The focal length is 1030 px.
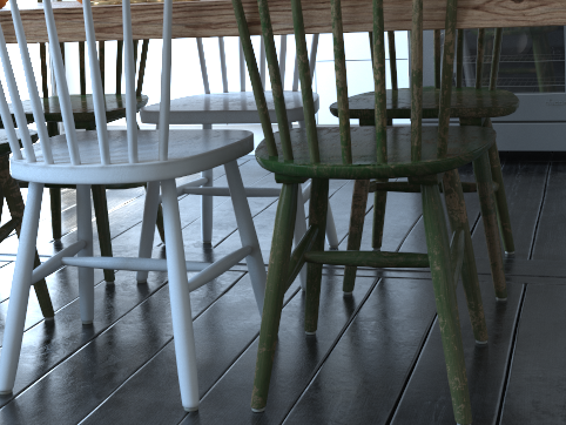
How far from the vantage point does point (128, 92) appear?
68.9 inches

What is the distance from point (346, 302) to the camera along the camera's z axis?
243 centimetres

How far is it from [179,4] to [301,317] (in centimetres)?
86

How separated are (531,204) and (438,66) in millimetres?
797

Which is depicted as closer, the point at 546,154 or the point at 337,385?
the point at 337,385

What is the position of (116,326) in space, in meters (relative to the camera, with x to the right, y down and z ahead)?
(-0.37, 0.25, 2.32)

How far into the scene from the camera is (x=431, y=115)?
2.35 meters

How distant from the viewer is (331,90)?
4255mm

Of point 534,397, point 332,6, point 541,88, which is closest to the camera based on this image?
point 332,6

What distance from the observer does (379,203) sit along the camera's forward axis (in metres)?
2.79

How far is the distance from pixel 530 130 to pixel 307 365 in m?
2.15

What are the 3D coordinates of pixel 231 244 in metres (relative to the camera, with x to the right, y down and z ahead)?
(-0.15, 0.09, 2.99)

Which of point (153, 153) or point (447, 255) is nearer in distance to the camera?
point (447, 255)

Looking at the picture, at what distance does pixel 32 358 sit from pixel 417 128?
0.97 m

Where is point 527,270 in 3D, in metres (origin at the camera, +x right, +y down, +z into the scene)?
(0.60, 0.14, 2.60)

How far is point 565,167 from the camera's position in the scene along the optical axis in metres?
3.92

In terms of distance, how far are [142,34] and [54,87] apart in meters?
2.69

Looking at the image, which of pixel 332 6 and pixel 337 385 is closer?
pixel 332 6

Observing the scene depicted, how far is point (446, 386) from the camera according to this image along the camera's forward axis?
193 centimetres

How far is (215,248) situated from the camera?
296 centimetres

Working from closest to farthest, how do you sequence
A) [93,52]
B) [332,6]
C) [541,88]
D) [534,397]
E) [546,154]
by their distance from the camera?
1. [332,6]
2. [93,52]
3. [534,397]
4. [541,88]
5. [546,154]

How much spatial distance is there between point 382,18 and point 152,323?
102cm

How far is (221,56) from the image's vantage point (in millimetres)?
2876
